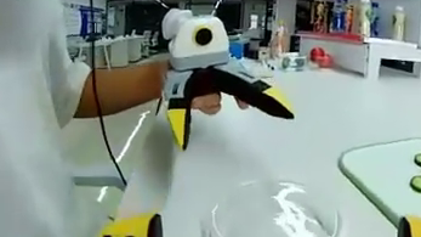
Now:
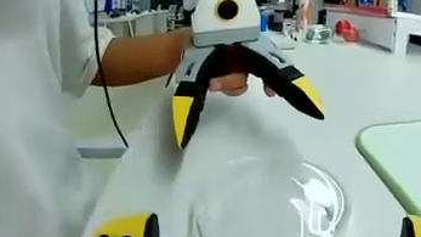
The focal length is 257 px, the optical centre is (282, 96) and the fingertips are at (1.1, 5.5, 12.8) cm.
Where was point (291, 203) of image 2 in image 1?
[282, 219]
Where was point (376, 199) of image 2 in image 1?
[361, 213]
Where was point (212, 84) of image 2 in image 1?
[195, 102]
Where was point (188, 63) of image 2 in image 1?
[173, 84]
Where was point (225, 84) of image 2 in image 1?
[205, 102]
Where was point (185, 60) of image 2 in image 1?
[168, 82]
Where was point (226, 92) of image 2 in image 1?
[205, 111]
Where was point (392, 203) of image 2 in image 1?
[375, 214]
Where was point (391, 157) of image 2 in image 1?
[371, 175]
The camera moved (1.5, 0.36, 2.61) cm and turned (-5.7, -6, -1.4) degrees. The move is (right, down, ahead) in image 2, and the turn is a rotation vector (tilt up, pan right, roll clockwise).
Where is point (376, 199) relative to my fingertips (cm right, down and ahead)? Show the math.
In image 1: (361, 213)
Lens distortion: too large to triangulate
Estimated depth: about 18.8 cm
Right of the camera: about 7.7 cm
Down from the camera: about 8.5 cm
Offset = (right, down, depth) - fingertips = (7.7, 8.5, 18.8) - (1.1, 5.5, 12.8) = (6.6, 3.0, 6.0) cm
If I closed now, would that point be between the fingertips? no
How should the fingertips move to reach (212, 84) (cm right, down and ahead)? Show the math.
In image 1: (195, 102)
Lens distortion: too large to triangulate
Estimated depth: about 27.6 cm
Right of the camera: about -7.7 cm
Down from the camera: about -1.3 cm
Offset = (right, down, depth) - fingertips = (-7.7, -1.3, 27.6) - (1.1, 5.5, 12.8) = (-8.8, -6.8, 14.8) cm
If I closed now, would that point be between the fingertips? no
